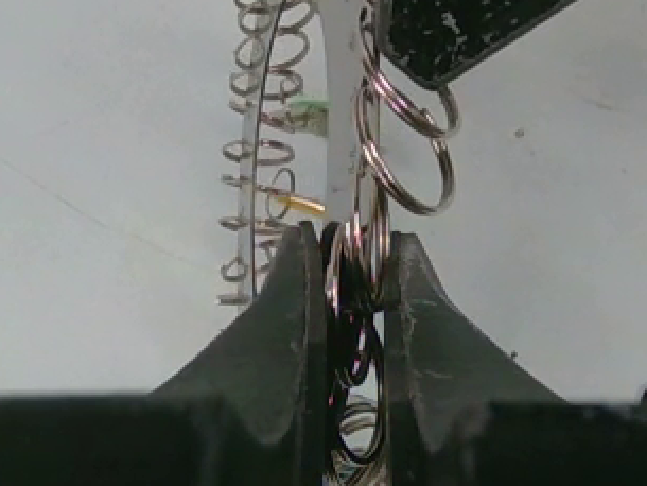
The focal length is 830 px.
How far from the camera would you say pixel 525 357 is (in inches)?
13.41

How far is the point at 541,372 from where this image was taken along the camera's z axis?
1.105 ft

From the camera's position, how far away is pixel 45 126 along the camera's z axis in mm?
480

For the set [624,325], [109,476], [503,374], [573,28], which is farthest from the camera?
[573,28]

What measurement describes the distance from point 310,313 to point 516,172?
265mm

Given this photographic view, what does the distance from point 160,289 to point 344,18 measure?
0.292 m

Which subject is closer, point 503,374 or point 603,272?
point 503,374

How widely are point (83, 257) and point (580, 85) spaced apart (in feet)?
0.890

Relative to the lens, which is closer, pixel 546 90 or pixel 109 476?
pixel 109 476

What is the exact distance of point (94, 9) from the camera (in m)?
0.478

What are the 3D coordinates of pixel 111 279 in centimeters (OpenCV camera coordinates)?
(-11.0, 1.8, 44.2)

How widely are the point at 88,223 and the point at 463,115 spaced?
0.214 meters

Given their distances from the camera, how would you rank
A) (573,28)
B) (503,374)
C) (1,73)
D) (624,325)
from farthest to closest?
(1,73), (573,28), (624,325), (503,374)

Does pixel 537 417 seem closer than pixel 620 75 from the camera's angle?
Yes

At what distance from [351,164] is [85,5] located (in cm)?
39.1

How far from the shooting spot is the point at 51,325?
45.5 cm

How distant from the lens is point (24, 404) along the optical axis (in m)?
0.036

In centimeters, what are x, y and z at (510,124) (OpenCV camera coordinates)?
(8.2, -5.2, 35.7)

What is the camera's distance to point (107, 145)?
45.8 centimetres

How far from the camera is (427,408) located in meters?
0.074

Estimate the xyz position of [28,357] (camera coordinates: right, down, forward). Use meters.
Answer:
(-0.156, 0.060, 0.459)

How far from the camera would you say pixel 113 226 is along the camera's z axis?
1.467 feet

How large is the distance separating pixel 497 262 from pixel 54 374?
0.243m
